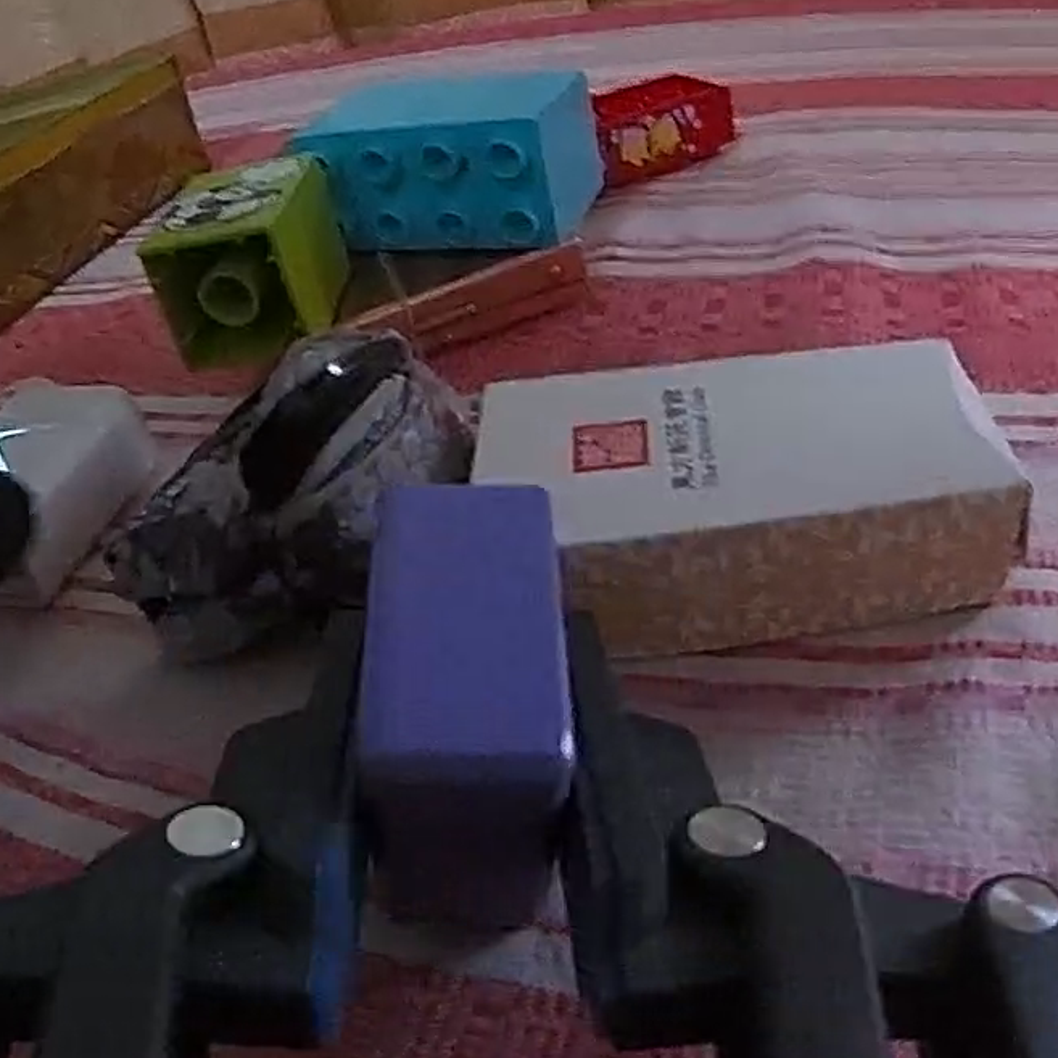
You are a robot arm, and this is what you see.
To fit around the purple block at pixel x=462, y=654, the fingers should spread 1.9 centimetres.
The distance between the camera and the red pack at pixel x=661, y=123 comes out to 28.7 centimetres.
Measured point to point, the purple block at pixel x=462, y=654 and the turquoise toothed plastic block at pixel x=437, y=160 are 15.1 centimetres apart.
